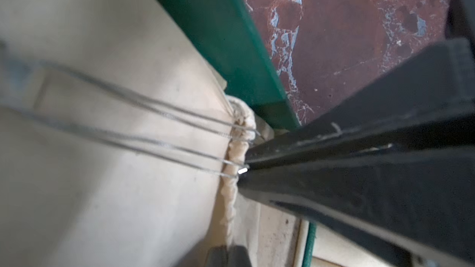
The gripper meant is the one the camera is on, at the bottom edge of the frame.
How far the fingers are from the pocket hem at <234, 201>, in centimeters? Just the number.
2.0
